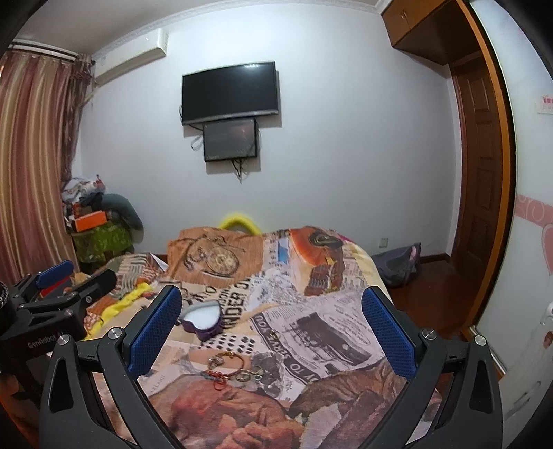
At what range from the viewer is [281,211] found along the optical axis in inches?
63.40

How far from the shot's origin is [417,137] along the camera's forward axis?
1362mm

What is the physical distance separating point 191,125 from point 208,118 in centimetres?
18.9

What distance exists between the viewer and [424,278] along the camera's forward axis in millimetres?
1449

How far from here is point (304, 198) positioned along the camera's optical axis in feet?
5.157

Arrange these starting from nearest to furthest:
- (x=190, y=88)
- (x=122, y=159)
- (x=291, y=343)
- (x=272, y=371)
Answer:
(x=272, y=371), (x=291, y=343), (x=190, y=88), (x=122, y=159)

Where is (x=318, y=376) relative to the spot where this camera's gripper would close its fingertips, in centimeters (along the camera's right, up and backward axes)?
(6.8, -17.3, -11.4)

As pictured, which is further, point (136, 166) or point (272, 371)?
point (136, 166)

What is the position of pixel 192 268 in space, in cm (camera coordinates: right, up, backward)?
(-27.7, -14.5, -72.2)

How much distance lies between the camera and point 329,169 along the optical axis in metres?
1.498

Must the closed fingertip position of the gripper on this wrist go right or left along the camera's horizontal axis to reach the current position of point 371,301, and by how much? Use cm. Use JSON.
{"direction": "right", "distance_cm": 5.4}

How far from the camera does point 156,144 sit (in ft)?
4.884

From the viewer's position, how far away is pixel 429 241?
162.3 cm

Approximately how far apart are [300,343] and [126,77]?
236.5 centimetres

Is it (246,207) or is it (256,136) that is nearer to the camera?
(256,136)

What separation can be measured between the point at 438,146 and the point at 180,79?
2288 mm

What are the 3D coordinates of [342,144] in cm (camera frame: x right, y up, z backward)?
(54.0, 62.6, -143.7)

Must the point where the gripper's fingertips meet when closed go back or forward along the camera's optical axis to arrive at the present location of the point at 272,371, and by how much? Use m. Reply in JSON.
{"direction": "forward", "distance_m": 0.136}

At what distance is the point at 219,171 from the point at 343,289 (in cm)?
128.1

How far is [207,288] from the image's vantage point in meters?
0.674

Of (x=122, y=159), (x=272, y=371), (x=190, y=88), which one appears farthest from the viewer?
(x=122, y=159)

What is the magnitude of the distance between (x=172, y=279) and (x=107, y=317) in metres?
0.281

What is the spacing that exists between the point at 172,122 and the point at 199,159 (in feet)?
1.329

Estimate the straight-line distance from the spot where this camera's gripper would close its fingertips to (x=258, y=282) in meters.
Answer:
0.479

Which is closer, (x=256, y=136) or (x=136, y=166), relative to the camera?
(x=256, y=136)

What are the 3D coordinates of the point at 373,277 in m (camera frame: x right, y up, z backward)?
(0.346, -0.165, -0.640)

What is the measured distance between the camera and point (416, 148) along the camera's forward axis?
139.1 centimetres
